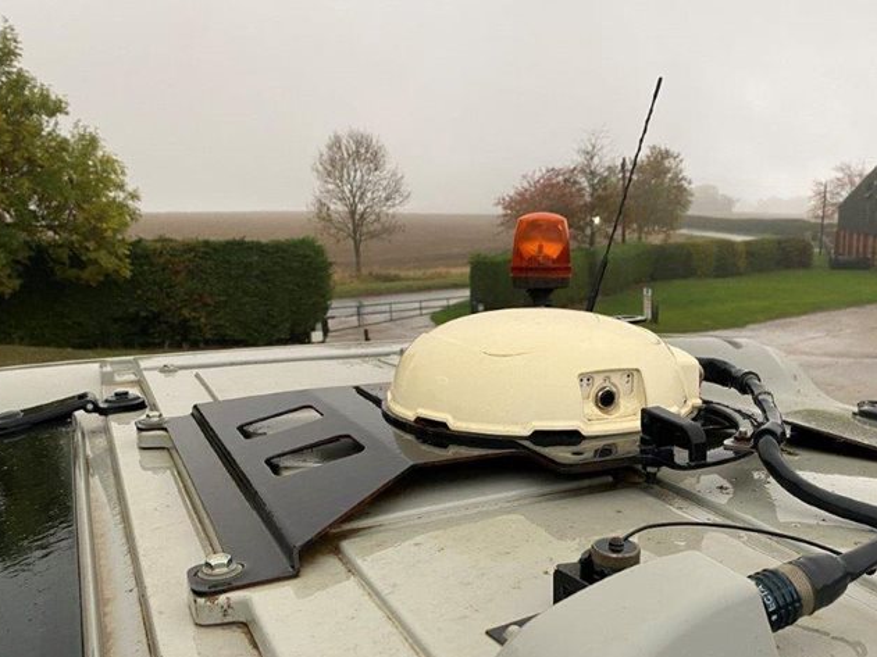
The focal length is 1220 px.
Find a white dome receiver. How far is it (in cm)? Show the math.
Pixel: (541, 375)
Endpoints: (396, 375), (697, 372)
Size in the image = sqrt((697 - 396)**2 + (375 - 372)**2) = 301 px
True size ~ 26.8 cm
Distance = focal length * true size / size in the image = 1220 * 26.8 / 301 = 108.6 cm
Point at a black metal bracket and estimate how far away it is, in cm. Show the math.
Pixel: (316, 470)
Endpoints: (191, 486), (633, 436)
Size in the image = sqrt((633 - 191)**2 + (486 - 436)**2) = 445 px
True size ~ 39.4 cm
Distance = focal length * true size / size in the image = 1220 * 39.4 / 445 = 108.0 cm
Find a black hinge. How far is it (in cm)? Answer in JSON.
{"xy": [63, 411], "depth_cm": 142.1}
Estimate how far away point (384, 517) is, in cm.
101.7
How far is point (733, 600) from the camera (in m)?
0.768
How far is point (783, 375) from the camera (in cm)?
156.0
